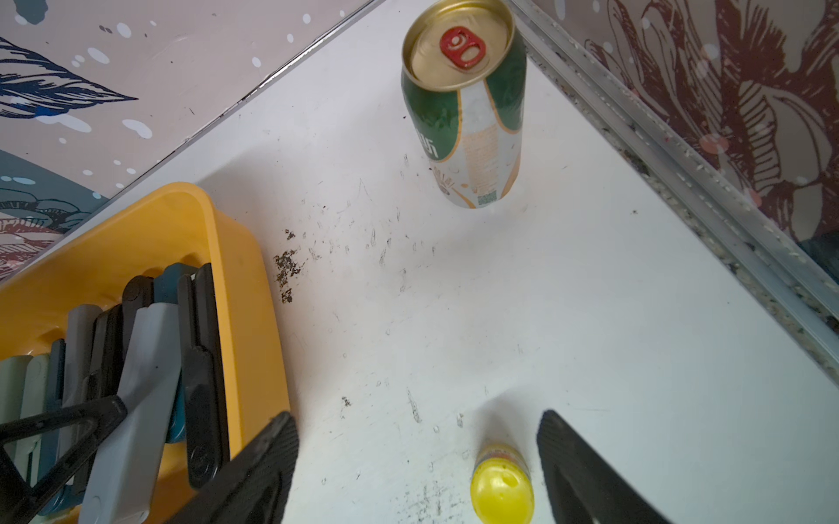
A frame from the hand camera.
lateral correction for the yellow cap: Right
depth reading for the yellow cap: 0.157 m
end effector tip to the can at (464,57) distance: 0.146 m
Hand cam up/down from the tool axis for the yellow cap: Down
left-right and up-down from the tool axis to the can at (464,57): Right by 0.020 m, then up by 0.105 m
